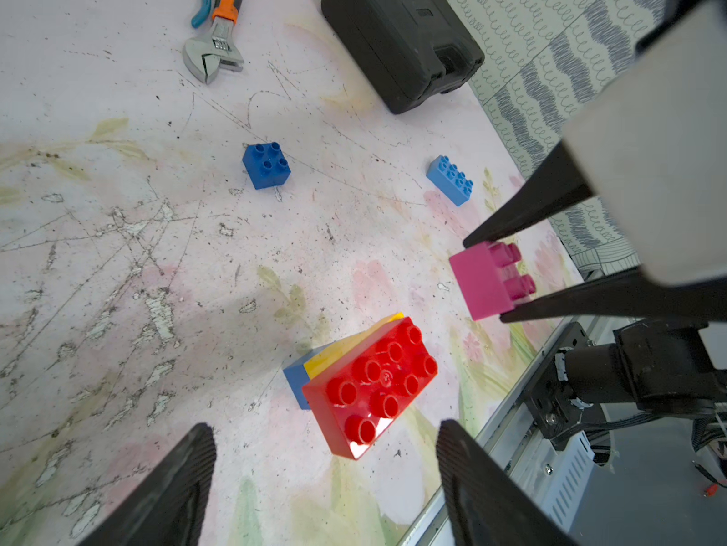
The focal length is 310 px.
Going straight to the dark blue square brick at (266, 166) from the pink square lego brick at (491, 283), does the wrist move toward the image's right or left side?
Left

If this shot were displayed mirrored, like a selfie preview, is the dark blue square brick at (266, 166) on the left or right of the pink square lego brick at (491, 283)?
Right

